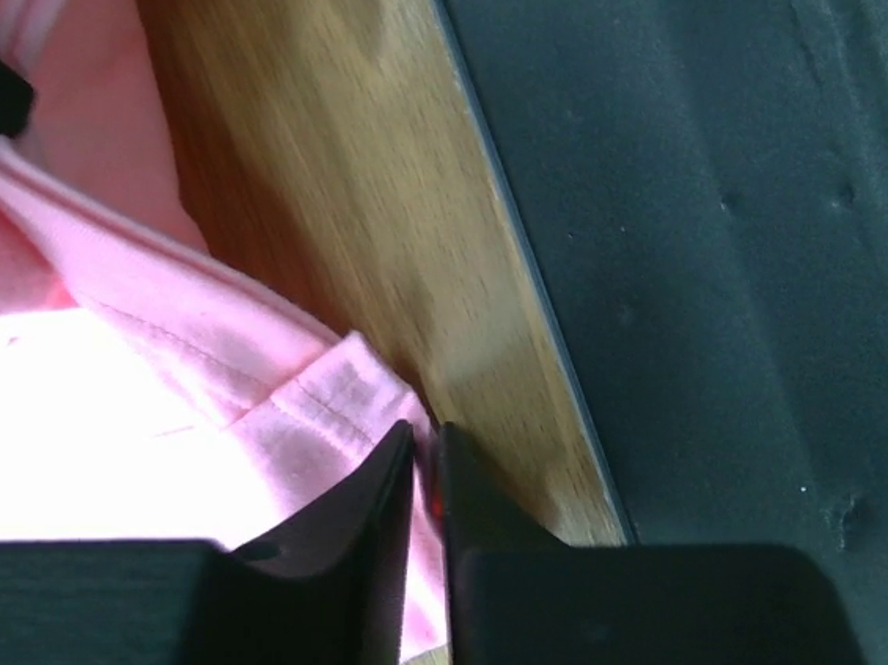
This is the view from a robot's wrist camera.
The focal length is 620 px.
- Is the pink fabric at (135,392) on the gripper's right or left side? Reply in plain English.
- For alignment with the pink fabric at (135,392), the direction of travel is left.
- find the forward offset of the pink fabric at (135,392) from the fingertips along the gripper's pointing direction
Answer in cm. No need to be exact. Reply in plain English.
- The axial distance from the jaws to the pink fabric at (135,392) is 3 centimetres.
